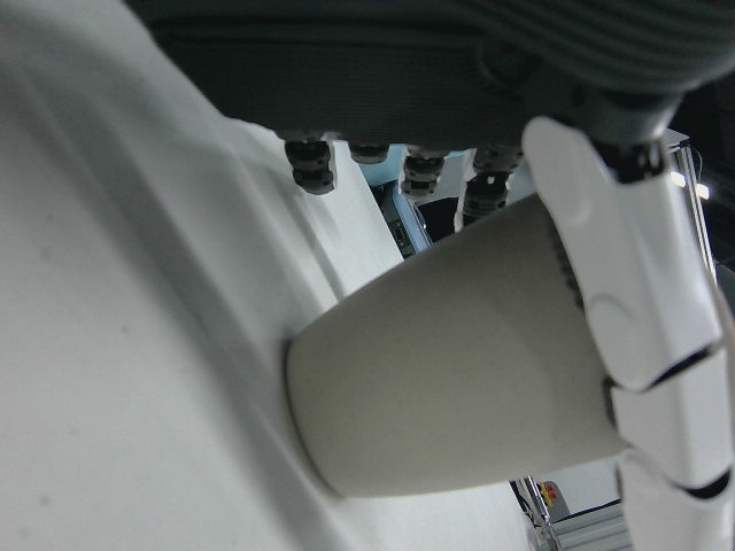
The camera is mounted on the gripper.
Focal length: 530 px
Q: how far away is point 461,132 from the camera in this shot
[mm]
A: 92 mm.
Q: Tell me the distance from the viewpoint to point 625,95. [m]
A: 0.066 m.
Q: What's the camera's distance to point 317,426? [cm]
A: 14.1 cm.
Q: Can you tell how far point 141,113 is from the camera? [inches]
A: 5.4 in.
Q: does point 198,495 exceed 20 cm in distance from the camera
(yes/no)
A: No.
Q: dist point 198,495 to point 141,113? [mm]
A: 94 mm.
